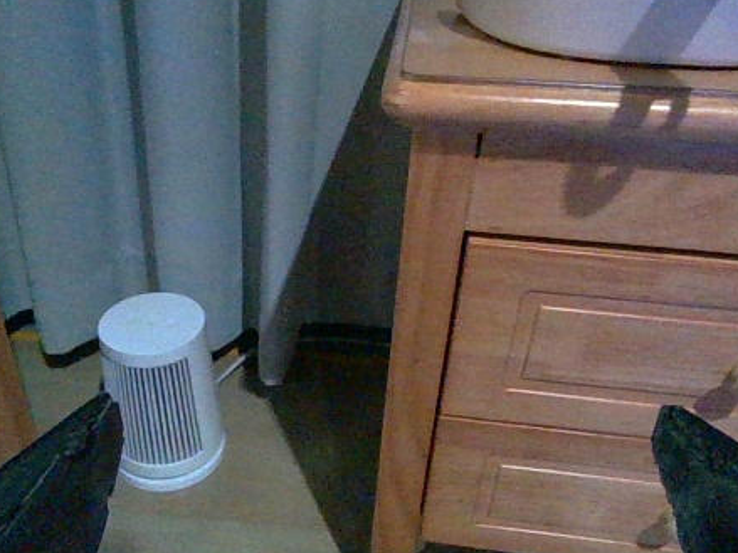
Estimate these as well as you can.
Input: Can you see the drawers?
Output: Yes.
